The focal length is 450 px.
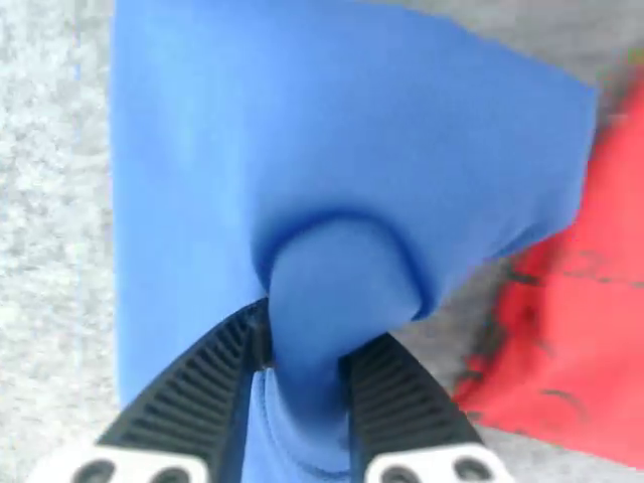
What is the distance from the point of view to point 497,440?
214 mm

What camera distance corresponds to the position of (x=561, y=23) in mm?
155

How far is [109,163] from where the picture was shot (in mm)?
173

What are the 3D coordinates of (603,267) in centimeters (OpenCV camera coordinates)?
(9.9, 0.9, 16.6)

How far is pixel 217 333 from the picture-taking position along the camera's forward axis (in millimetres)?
112

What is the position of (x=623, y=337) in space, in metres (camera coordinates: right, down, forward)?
(0.115, 0.038, 0.179)

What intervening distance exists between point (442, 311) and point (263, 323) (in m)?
0.098

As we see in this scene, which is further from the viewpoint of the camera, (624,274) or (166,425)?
(624,274)

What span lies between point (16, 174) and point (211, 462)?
15.8 cm

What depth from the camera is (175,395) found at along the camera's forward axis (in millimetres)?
91

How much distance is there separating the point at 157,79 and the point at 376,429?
0.443 feet

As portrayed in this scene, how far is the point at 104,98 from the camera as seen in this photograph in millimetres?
167

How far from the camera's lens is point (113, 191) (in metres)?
0.175

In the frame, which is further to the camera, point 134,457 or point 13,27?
point 13,27

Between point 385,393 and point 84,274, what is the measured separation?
151 millimetres

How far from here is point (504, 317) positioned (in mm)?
185

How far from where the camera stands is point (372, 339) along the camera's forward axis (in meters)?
0.118

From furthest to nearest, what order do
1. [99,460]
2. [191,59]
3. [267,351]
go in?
[191,59] → [267,351] → [99,460]

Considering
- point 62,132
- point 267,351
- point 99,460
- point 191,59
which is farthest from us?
point 62,132

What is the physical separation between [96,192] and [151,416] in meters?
0.123

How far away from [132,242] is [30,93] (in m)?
0.065

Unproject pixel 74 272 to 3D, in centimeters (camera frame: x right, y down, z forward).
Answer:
(-10.8, 1.3, 19.1)

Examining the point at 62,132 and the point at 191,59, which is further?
the point at 62,132
